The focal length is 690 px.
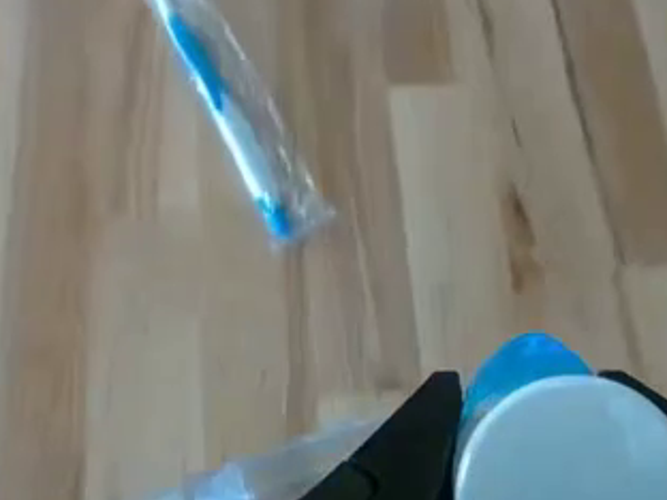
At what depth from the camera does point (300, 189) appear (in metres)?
0.320

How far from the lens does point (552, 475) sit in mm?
63

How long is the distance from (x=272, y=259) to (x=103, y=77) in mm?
120

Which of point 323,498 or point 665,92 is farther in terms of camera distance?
point 665,92

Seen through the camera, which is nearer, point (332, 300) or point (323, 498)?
point (323, 498)

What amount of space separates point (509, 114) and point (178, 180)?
0.509ft

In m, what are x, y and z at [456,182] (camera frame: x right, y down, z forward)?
(0.057, -0.031, 0.316)

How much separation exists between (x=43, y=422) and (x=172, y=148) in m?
0.127

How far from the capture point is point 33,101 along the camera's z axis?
345 mm

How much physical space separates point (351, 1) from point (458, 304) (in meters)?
0.166

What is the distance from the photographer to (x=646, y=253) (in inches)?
11.68

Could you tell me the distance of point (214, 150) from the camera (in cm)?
33.0

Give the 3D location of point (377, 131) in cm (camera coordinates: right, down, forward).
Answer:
(2.2, -5.5, 32.9)

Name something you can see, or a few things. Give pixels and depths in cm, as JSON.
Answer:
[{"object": "tube", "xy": [574, 498], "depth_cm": 6.2}]

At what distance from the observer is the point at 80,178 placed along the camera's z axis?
32.9 cm

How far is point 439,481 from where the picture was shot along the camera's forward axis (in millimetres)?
70

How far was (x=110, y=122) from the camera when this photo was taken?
1.111 feet

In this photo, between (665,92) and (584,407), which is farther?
(665,92)
